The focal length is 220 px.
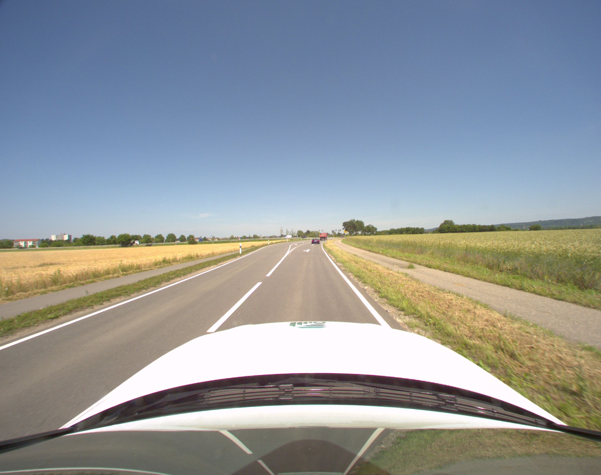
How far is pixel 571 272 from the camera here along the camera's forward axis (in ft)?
24.4

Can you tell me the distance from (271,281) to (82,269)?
13.0 m

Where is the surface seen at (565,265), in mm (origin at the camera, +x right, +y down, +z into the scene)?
(9124, 1024, 7868)

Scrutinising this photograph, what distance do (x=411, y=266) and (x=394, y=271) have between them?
2.62m

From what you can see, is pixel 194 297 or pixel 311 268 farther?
pixel 311 268

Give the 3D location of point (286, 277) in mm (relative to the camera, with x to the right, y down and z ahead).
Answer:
(-680, 1533, 8511)

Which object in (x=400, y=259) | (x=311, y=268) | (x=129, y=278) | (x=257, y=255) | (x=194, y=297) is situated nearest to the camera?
(x=194, y=297)

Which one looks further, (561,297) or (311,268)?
(311,268)

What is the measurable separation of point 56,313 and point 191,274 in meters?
5.22

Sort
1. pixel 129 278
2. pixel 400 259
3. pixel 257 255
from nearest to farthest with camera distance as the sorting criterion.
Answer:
1. pixel 129 278
2. pixel 400 259
3. pixel 257 255

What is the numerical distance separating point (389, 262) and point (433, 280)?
226 inches

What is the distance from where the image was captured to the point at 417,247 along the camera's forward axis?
1827 centimetres

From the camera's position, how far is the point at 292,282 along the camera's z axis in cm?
748

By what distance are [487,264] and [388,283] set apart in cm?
708

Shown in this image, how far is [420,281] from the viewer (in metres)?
7.82

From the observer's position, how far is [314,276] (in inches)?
332

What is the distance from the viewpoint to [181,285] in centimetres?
738

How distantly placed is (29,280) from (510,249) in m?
21.8

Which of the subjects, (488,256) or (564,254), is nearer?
(564,254)

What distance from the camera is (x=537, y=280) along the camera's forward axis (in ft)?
24.5

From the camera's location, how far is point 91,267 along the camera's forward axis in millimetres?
13713

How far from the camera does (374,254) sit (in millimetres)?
20657

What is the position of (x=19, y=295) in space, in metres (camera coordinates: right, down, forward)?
(-11.70, 2.42, 9.24)
